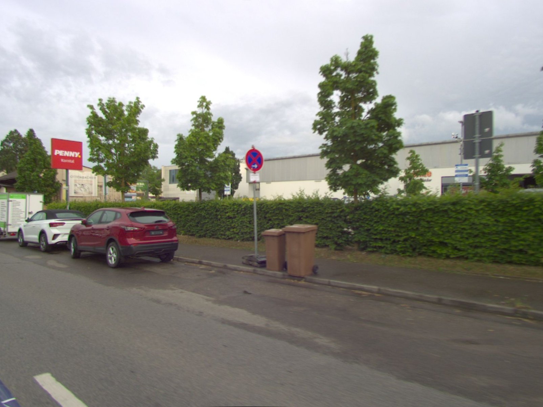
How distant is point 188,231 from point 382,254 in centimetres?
747

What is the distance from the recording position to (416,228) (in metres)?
8.81

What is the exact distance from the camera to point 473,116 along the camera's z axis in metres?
8.36

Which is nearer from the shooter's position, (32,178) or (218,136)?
(218,136)

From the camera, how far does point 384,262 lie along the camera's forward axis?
857 cm

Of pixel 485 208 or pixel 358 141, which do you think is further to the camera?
pixel 358 141

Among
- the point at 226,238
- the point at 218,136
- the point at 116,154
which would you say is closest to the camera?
the point at 226,238

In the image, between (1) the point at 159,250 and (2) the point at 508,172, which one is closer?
(1) the point at 159,250

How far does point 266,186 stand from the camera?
185 ft

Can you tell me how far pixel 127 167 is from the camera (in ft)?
60.0

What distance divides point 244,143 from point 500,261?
638cm

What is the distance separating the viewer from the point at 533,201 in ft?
24.1

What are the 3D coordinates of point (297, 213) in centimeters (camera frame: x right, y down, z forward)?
(82, 30, 1082)

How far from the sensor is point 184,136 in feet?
43.7

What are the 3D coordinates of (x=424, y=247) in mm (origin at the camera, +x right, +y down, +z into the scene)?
(3779, 1055, 8713)

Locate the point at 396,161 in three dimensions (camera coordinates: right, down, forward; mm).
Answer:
(3542, -1173, 9881)

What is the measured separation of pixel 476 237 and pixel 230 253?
641 centimetres

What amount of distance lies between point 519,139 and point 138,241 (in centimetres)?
4065

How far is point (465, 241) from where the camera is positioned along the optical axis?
26.7 ft

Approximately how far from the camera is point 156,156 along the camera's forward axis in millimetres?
19887

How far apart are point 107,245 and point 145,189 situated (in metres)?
37.8

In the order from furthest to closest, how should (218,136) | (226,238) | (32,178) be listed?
(32,178) > (218,136) > (226,238)

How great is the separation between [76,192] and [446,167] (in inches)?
1698
